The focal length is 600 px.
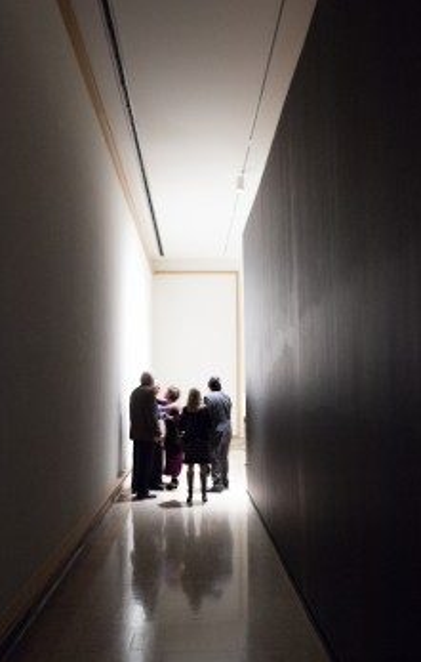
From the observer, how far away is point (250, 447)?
23.0 ft

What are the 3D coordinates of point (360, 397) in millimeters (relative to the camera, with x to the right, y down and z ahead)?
(571, 258, 2319)

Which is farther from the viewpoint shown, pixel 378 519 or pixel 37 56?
pixel 37 56

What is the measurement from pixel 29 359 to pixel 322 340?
1.69m

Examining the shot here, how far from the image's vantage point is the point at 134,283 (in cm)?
976

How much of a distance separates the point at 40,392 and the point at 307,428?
5.46ft

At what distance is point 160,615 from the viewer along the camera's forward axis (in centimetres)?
343

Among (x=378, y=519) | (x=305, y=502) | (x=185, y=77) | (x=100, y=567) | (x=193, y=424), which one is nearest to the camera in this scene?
(x=378, y=519)

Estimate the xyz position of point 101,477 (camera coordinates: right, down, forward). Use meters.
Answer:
(-1.12, 1.51, 6.08)

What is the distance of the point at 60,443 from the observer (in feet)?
14.0

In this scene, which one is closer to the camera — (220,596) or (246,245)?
(220,596)

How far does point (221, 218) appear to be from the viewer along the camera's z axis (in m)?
10.3

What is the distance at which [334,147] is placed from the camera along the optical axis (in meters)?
2.67

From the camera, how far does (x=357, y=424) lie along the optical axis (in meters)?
2.37

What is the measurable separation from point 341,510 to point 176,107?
493 cm

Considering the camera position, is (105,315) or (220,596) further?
(105,315)

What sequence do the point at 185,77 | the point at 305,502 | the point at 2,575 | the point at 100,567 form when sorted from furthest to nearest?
the point at 185,77 > the point at 100,567 > the point at 305,502 > the point at 2,575

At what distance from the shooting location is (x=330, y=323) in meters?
2.83

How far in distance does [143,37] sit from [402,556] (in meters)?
4.64

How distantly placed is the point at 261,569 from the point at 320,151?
9.51ft

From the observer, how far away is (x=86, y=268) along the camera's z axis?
5.45 m

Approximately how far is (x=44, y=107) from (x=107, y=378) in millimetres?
3269

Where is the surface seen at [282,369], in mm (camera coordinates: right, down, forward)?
(517, 282, 4366)
